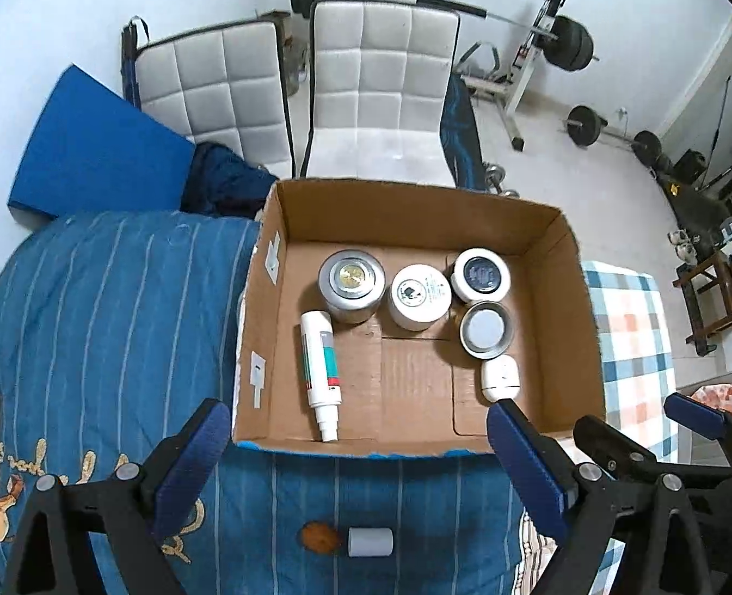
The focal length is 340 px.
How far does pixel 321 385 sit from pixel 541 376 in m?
0.263

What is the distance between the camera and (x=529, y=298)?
40.1 centimetres

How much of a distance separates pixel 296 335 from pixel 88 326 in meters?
0.284

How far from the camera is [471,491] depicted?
0.311 meters

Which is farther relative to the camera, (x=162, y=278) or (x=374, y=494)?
(x=162, y=278)

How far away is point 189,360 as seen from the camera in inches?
13.16

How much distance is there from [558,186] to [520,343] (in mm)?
1581

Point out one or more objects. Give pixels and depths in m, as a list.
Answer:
- silver tin (352, 284): 0.332 m
- small white cylinder (369, 541): 0.268 m
- dark-lidded white jar (480, 274): 0.378 m
- metal lid (488, 331): 0.346 m
- blue striped cover (110, 317): 0.333 m
- white spray bottle (322, 372): 0.317 m

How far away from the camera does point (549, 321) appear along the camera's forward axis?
358 millimetres

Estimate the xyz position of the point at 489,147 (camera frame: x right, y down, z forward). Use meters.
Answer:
(0.662, -0.801, 1.569)

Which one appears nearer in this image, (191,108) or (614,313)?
(614,313)

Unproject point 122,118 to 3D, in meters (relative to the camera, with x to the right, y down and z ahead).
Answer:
(-0.496, -0.372, 0.476)

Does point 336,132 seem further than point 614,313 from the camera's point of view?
Yes

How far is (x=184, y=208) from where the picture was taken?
0.698 meters

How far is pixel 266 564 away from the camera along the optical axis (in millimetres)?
261

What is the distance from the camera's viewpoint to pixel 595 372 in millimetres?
269

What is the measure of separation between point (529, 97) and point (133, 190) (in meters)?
2.341

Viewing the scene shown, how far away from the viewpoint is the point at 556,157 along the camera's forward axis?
1.631 m
